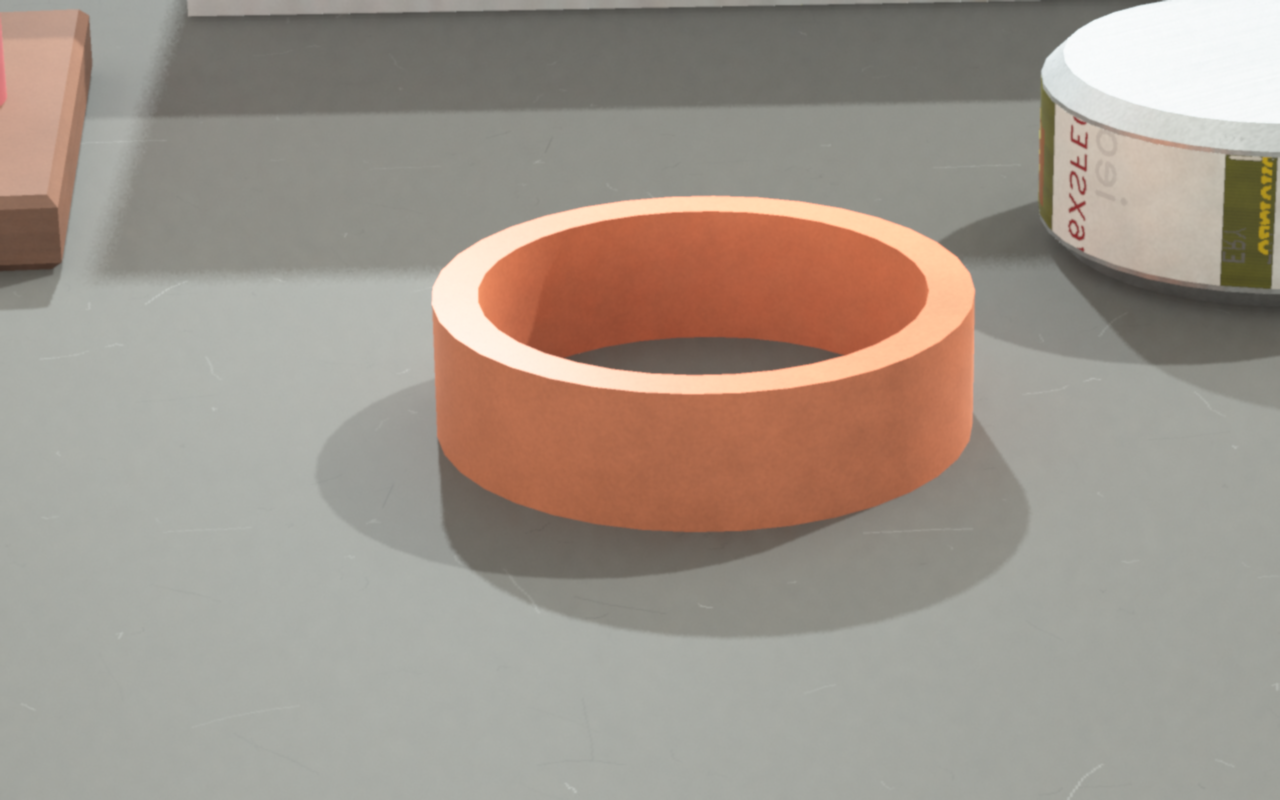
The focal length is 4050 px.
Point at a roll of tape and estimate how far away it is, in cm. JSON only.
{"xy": [704, 424], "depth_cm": 64.2}
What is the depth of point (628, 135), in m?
0.828
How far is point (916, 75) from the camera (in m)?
0.861
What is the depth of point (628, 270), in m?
0.719
